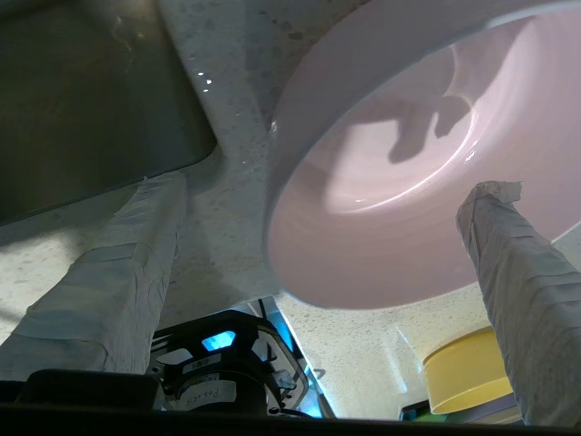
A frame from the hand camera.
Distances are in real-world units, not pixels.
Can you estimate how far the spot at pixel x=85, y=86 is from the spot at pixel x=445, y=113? Best guess: 13.0 cm.
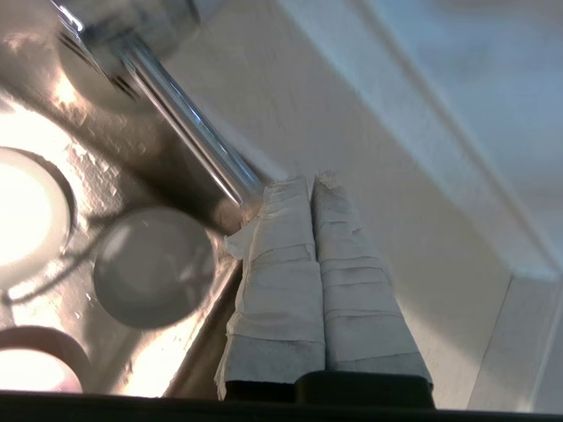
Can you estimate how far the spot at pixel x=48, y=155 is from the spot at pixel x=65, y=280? Best guess: 12.5 cm.
